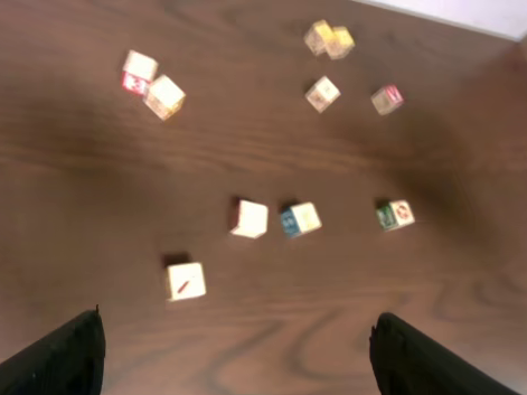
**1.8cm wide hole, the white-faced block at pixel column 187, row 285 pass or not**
nope

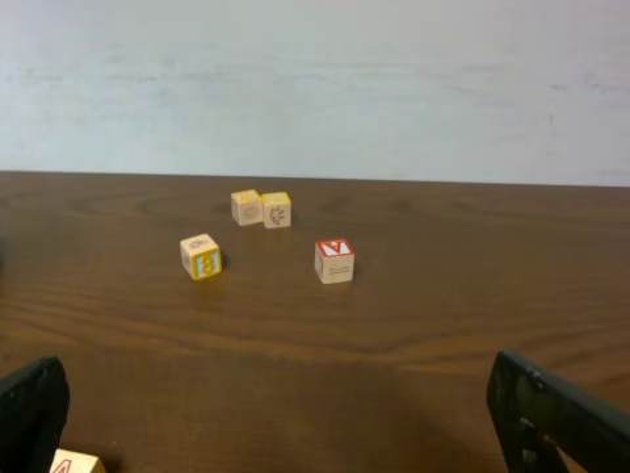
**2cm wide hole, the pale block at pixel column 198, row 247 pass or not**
nope

